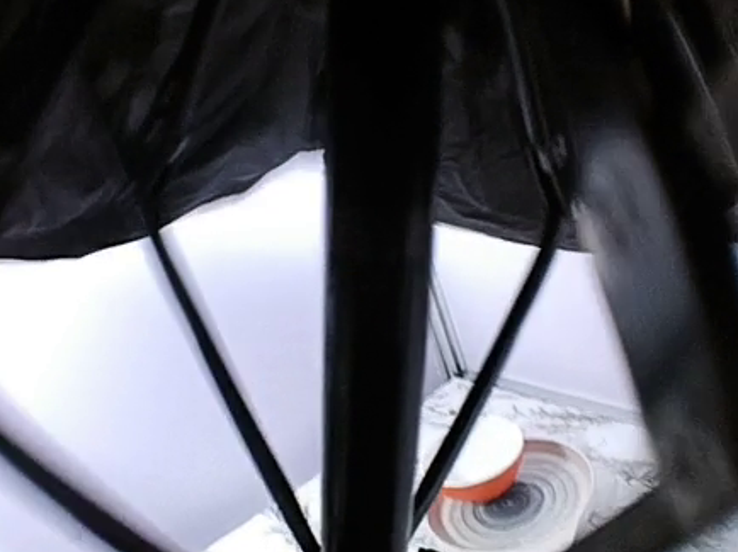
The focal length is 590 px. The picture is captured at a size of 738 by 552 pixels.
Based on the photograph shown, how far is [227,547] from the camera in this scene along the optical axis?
63.2 cm

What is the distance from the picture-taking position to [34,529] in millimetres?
631

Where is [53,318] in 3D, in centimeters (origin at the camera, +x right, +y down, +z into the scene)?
(-38.4, 5.1, 64.3)

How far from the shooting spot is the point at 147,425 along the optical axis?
713 millimetres

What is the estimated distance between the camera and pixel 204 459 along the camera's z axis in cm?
75.6

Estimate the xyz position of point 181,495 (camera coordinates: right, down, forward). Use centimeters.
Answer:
(-25.6, 30.1, 73.8)

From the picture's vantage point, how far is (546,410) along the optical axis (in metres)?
0.672

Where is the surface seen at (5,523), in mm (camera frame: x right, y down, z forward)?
(-468, 321, 610)

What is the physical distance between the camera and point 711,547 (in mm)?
403

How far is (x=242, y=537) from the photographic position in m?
0.644

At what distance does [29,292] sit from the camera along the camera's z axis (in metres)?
0.626

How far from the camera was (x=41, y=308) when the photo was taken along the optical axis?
2.082 ft
